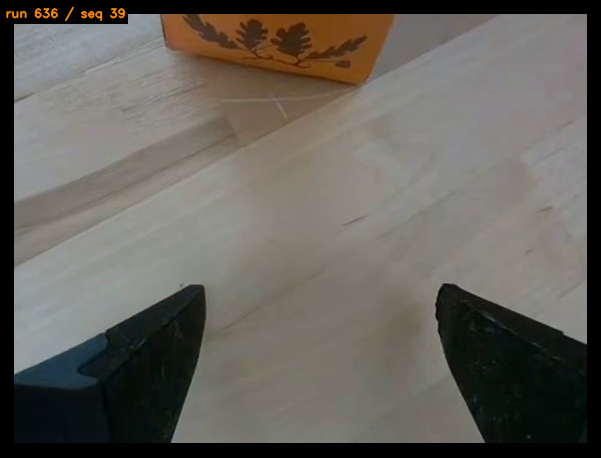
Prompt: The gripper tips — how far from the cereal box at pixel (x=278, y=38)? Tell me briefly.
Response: About 3.1 in straight-line.

